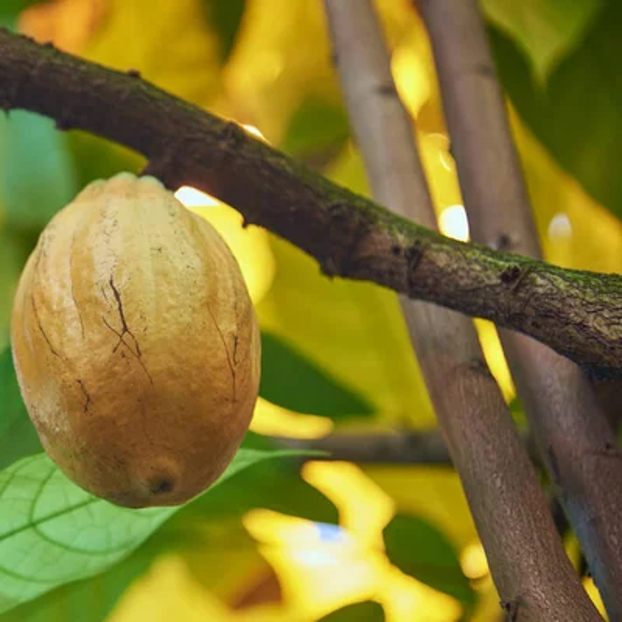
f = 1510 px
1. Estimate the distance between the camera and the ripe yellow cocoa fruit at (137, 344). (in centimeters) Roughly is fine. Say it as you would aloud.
Sixty-five centimetres.
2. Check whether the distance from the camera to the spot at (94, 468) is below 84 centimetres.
Yes.
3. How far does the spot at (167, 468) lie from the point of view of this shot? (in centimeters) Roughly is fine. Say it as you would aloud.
Sixty-five centimetres.
